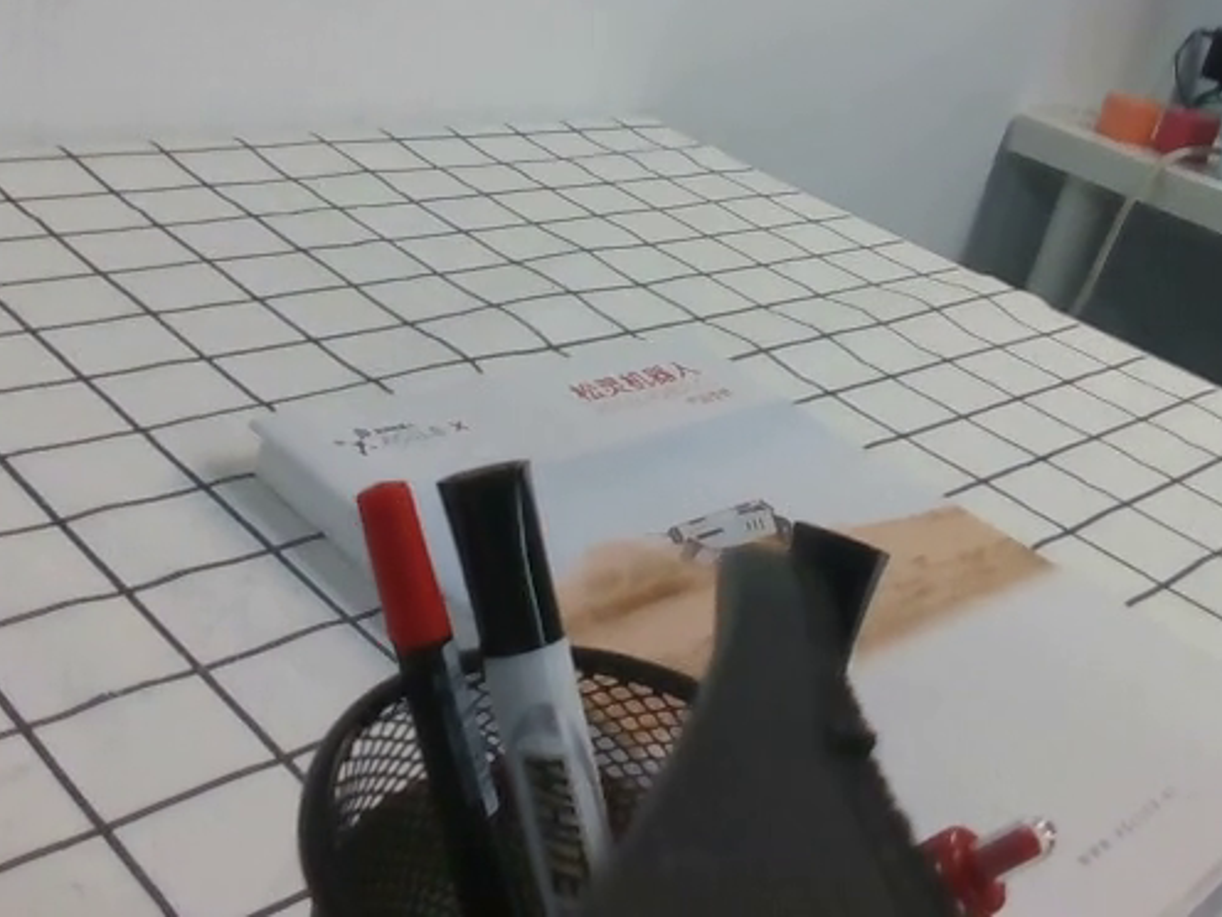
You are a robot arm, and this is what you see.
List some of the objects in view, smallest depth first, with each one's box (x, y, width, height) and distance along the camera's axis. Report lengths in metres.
- black marker: [357, 483, 165, 434]; 0.240 m
- white marker: [439, 461, 170, 454]; 0.245 m
- black mesh pen holder: [298, 648, 399, 269]; 0.248 m
- orange object: [1151, 106, 71, 49]; 1.334 m
- orange object: [1096, 91, 69, 57]; 1.352 m

